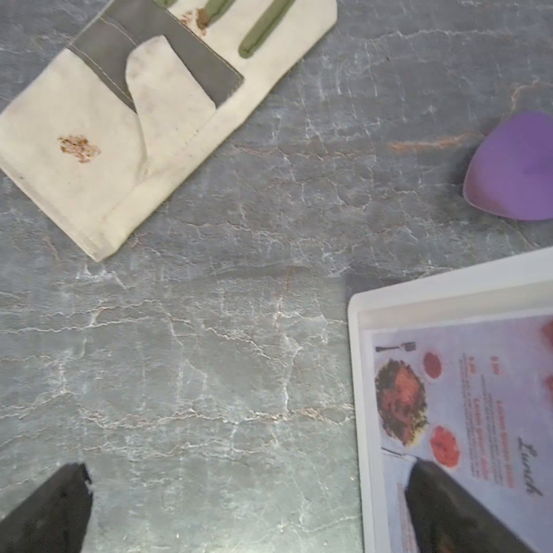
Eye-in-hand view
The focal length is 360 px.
### If you push the glove sideways from its right side, as seen from the camera, does it move toward the gripper or away from the gripper?
[1] away from the gripper
[2] toward the gripper
[1]

### If you counted objects on each side of the photo's vertical midline, which side's count, left or right, would leave out the glove?
[1] left
[2] right
[2]

